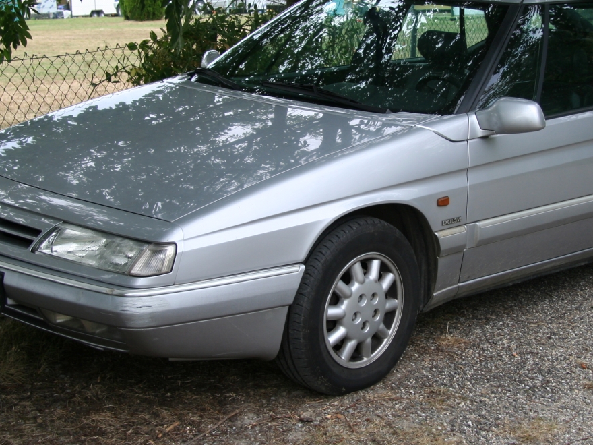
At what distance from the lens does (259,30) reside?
16.2 ft

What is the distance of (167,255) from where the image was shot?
3.07 metres

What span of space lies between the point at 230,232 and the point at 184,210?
6.7 inches

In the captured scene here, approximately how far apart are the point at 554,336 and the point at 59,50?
16.2 m

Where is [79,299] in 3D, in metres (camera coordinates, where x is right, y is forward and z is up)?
(-0.71, 3.12, -0.25)

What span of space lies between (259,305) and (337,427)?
1.89ft

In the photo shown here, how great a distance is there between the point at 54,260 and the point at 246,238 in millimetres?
660

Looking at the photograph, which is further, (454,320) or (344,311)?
(454,320)

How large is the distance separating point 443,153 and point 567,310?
138 centimetres

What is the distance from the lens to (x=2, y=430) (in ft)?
11.2

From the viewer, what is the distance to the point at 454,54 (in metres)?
4.15

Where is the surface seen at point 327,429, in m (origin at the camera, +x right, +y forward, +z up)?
(0.11, 3.44, -0.76)

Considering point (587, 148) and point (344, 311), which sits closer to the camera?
point (344, 311)

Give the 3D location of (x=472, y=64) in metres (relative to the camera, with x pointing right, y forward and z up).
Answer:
(0.78, 4.07, 0.70)

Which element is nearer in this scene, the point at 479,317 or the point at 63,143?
the point at 63,143

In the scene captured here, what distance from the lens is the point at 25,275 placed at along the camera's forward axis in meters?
3.25

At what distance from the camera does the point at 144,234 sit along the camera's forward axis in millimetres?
3098

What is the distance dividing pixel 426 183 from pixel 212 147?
860 millimetres

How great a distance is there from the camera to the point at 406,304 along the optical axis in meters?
3.78

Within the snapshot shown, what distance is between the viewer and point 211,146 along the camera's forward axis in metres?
3.65

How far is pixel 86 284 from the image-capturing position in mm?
3132
